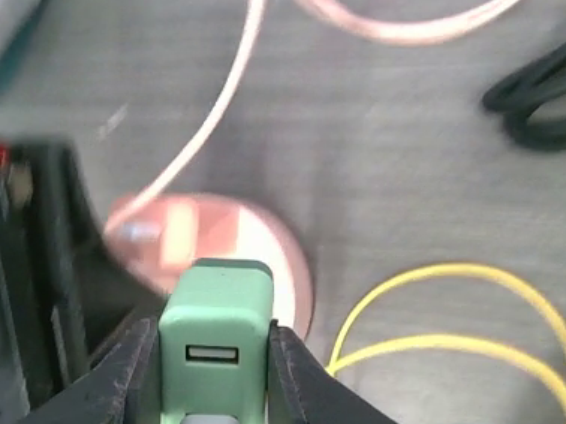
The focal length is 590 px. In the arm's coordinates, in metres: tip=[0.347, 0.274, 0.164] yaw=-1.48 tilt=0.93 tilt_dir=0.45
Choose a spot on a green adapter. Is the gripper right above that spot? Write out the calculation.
Green adapter: at (216, 318)
Spot straight below the gripper: (218, 339)
Offset right in the image ≈ 0.006 m
Offset up in the image ≈ 0.008 m
Image right, in the arm's axes = (cos(yaw), sin(yaw)) = (cos(-1.48), sin(-1.48)) = (0.091, -0.996)
Image up, in the arm's axes = (-sin(yaw), cos(yaw)) = (0.996, 0.091)
Move = offset right * image right + offset up * image up = 0.006 * (0.091, -0.996) + 0.008 * (0.996, 0.091) = (0.009, -0.005) m
Target = tip + move = (0.347, 0.274) + (0.009, -0.005) = (0.356, 0.269) m
Distance to move = sqrt(0.009^2 + (-0.005)^2) = 0.010 m
Lined up (within 0.02 m)? 0.010 < 0.02, so yes
